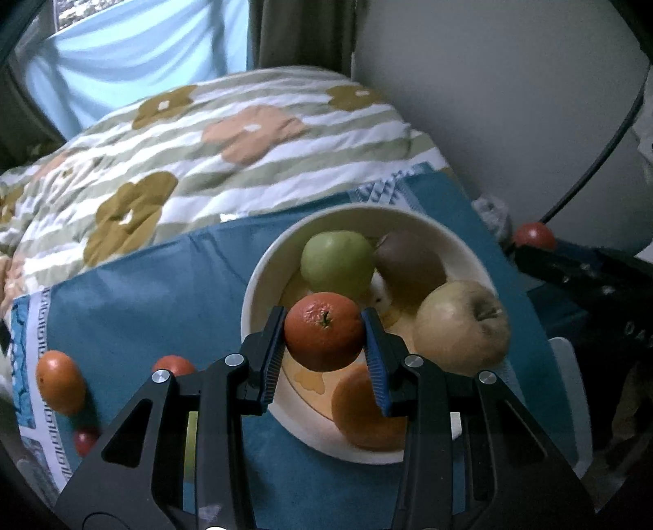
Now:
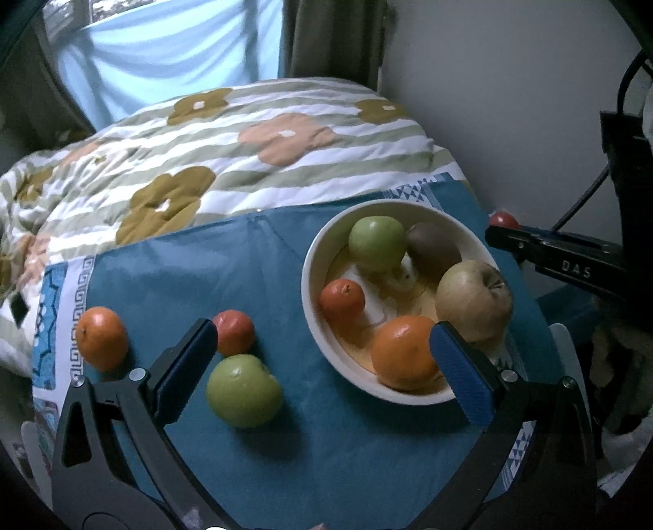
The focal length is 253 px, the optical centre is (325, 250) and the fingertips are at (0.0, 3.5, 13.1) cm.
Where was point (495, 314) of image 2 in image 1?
[489, 355]
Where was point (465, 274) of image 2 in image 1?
[450, 305]
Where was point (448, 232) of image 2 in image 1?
[429, 241]
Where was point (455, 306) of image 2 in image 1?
[438, 347]
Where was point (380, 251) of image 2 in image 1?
[339, 274]
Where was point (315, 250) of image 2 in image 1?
[258, 278]
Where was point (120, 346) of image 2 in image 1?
[77, 392]
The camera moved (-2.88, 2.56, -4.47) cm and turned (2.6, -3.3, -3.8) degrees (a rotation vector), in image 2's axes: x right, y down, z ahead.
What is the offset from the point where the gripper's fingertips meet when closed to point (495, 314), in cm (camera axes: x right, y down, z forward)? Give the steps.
Match in image 1: (489, 355)
Lens distortion: too large to triangulate
Depth ≈ 15.6 cm
Right of the camera ≈ 13.0 cm
Down from the camera ≈ 4.9 cm
From the fingertips = (right, down, depth) - fingertips = (13.0, 4.9, 15.6) - (0.0, 3.5, 13.1) = (13.0, 1.4, 2.5) cm
Between the fingers? no
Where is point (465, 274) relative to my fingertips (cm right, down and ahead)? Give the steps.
Match in image 1: (450, 305)
Lens distortion: large, but it mostly cancels out here
Corrected for the turn = (450, 305) rotated by (-2.6, 3.3, 3.8) degrees = (466, 328)
Parallax in y = 328 - 274 = 54 px
Pixels from centre = 328 - 250 = 78 px
Depth = (focal length * move down - pixels from centre * move ahead) / parallax = (253 * 2.56 - 78 * (-4.47)) / 54 = (647.68 - (-348.66)) / 54 = 996.34 / 54 = 18.5 cm
Right of the camera ≈ 11.5 cm
Down from the camera ≈ 2.0 cm
From the fingertips = (right, down, depth) - fingertips = (11.5, 2.0, 18.5) - (0.0, 3.5, 13.1) = (11.5, -1.5, 5.4) cm
Between the fingers? no
